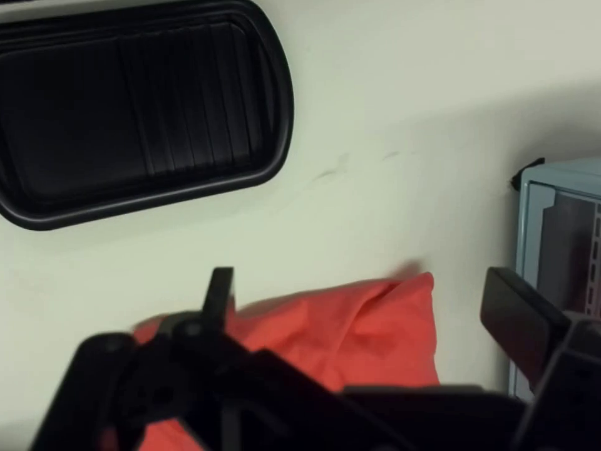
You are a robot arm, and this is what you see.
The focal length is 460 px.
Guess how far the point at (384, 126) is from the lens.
45.4 centimeters.

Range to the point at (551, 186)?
45.8 centimeters.

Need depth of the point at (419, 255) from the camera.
50.6 centimeters.

